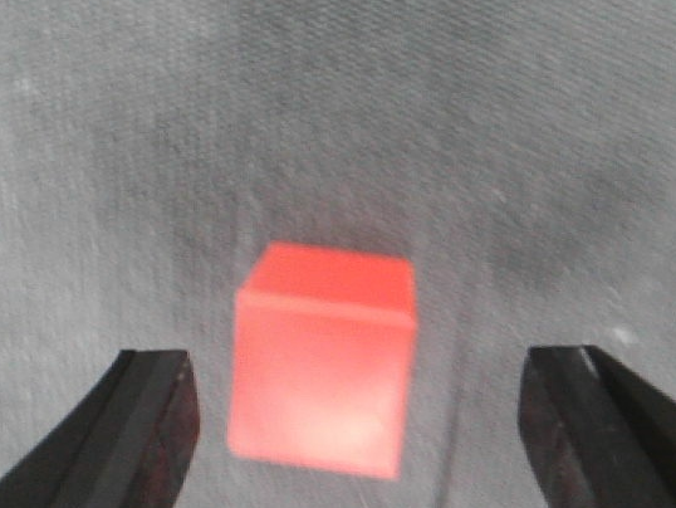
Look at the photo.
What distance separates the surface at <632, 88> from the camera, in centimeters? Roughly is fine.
12
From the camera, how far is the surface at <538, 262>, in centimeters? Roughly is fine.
14
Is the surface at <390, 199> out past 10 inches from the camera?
nope
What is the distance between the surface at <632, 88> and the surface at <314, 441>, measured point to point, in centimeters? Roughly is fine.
9
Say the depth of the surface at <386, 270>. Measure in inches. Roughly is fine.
5
